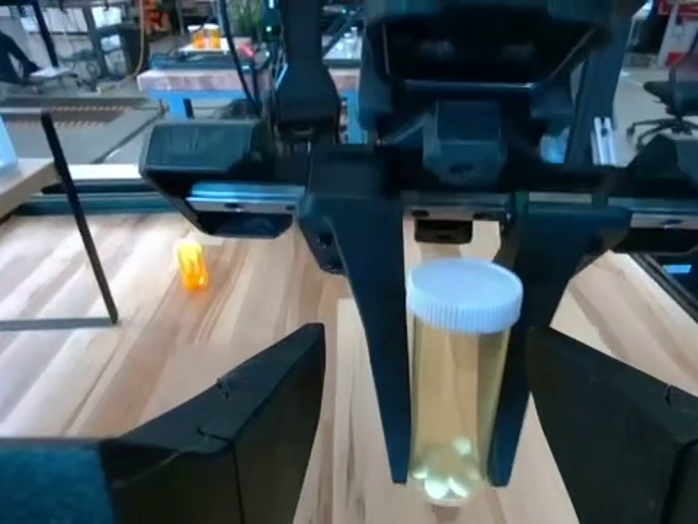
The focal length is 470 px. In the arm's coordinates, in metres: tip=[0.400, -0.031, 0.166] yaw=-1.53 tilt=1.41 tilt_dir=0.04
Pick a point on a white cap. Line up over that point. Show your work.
White cap: pixel (466, 290)
Spot straight below the gripper: (436, 348)
Gap right in the picture ≈ 0.007 m
Gap up in the picture ≈ 0.006 m
Picture right, in the arm's axes = (cos(yaw), sin(yaw)) = (cos(-1.53), sin(-1.53)) = (0.041, -0.999)
Picture up, in the arm's axes = (-sin(yaw), cos(yaw)) = (0.999, 0.041)
Move = gap right * picture right + gap up * picture up = 0.007 * (0.041, -0.999) + 0.006 * (0.999, 0.041) = (0.006, -0.007) m
Goal = tip + move = (0.400, -0.031) + (0.006, -0.007) = (0.406, -0.038) m
Distance to move = sqrt(0.006^2 + (-0.007)^2) = 0.009 m
Lined up already (within 0.02 m)? 0.009 < 0.02, so yes
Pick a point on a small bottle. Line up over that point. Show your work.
Small bottle: pixel (191, 261)
Spot straight below the gripper: (436, 348)
Gap right in the picture ≈ -0.210 m
Gap up in the picture ≈ 0.321 m
Picture right, in the arm's axes = (cos(yaw), sin(yaw)) = (cos(-1.53), sin(-1.53)) = (0.041, -0.999)
Picture up, in the arm's axes = (-sin(yaw), cos(yaw)) = (0.999, 0.041)
Move = gap right * picture right + gap up * picture up = -0.210 * (0.041, -0.999) + 0.321 * (0.999, 0.041) = (0.312, 0.223) m
Goal = tip + move = (0.400, -0.031) + (0.312, 0.223) = (0.712, 0.192) m
Distance to move = sqrt(0.312^2 + 0.223^2) = 0.384 m
Lined up already (within 0.02 m)? 0.384 >= 0.02, so no
